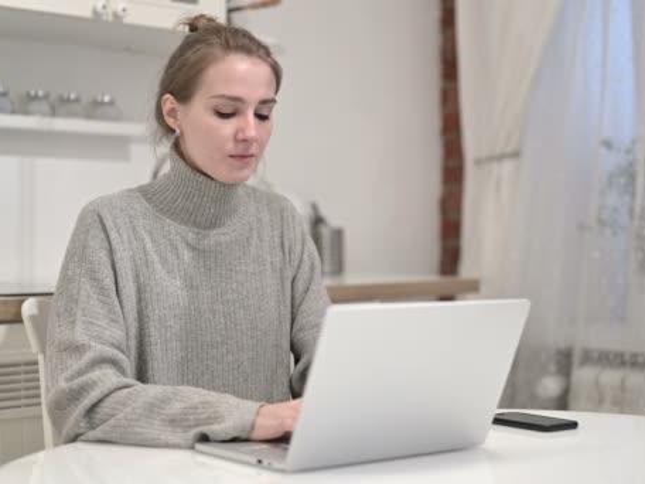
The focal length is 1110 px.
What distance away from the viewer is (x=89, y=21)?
2.53 meters

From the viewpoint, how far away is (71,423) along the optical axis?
4.67 ft

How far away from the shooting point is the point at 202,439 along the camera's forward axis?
1.32 meters

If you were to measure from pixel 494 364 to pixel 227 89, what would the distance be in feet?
2.21

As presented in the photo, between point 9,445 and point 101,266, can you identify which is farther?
point 9,445

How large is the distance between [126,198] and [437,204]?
2.09 meters

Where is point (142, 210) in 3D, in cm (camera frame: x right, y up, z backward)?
(-28, 5, -175)

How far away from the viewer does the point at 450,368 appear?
1225 mm

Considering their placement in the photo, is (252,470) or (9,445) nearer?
(252,470)

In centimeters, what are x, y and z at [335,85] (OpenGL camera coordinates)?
(4, 48, -343)

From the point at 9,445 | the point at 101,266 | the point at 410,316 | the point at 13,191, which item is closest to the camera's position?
the point at 410,316

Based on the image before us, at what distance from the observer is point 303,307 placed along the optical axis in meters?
1.87

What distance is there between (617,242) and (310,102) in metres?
1.04

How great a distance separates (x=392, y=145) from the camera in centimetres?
359

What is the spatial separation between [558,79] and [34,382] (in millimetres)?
1666

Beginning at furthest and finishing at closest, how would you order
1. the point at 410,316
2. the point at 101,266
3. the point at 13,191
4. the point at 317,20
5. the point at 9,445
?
the point at 317,20 → the point at 13,191 → the point at 9,445 → the point at 101,266 → the point at 410,316

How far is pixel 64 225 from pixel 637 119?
58.7 inches

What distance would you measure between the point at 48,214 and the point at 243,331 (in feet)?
3.80

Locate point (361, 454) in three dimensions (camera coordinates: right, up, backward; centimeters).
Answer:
(4, -23, -122)

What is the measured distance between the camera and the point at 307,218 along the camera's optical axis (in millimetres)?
3161

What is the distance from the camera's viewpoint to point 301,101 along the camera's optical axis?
3.35m

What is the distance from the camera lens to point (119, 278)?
1.65 m

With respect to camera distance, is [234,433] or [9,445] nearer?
[234,433]
